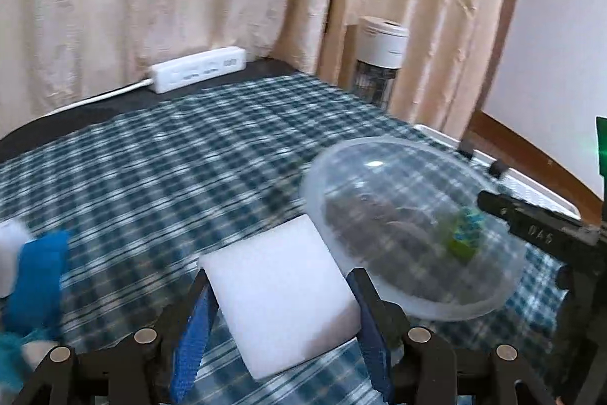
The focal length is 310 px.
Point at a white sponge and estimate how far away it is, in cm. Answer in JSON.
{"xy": [287, 303], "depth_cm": 9.5}
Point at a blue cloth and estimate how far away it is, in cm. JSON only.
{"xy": [34, 303], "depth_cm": 16.0}
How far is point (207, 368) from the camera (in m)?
0.17
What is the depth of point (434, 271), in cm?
24.7
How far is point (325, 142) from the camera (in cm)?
37.9
